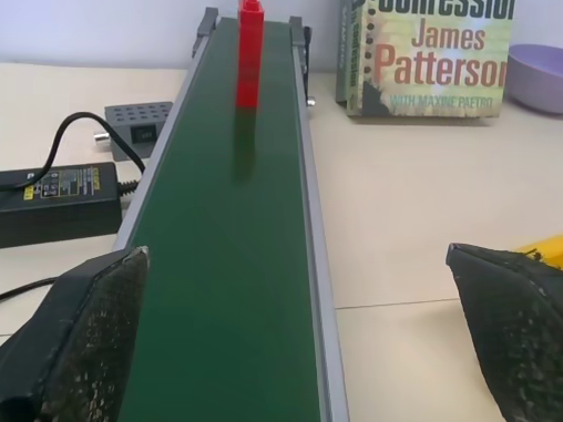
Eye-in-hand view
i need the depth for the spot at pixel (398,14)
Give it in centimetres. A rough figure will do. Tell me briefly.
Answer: About 45cm.
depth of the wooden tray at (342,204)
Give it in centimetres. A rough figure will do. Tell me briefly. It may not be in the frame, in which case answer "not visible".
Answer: not visible
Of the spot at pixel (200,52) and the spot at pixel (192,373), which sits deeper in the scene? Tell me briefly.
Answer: The spot at pixel (200,52) is the more distant one.
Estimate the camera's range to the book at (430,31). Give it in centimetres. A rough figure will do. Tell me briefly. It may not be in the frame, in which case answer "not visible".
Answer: The camera is 47cm from the book at (430,31).
